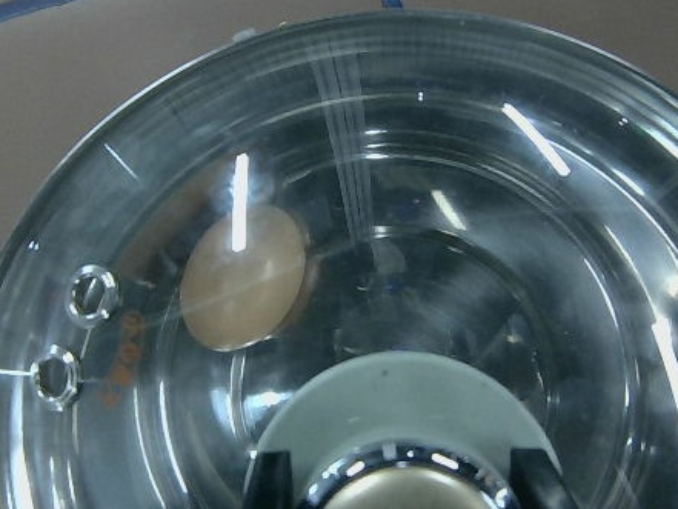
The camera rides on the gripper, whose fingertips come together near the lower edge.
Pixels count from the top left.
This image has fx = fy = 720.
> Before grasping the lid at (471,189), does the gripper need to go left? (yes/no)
No
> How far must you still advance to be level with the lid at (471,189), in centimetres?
About 11 cm
